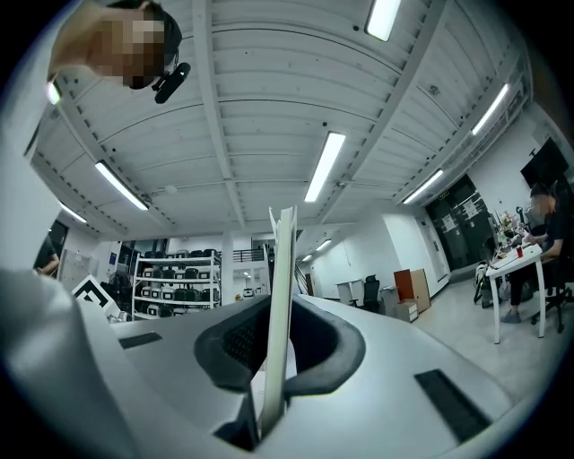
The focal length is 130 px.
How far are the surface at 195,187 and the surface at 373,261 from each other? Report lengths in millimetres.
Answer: Just about 4379 millimetres.
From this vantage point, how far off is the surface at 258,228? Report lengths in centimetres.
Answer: It's 345.2 centimetres away.
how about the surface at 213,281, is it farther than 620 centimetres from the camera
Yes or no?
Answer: no
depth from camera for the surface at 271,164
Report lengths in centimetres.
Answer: Maybe 197.6 centimetres.
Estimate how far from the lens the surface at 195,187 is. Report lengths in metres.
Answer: That's 2.123 metres.
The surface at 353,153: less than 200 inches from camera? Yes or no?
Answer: yes
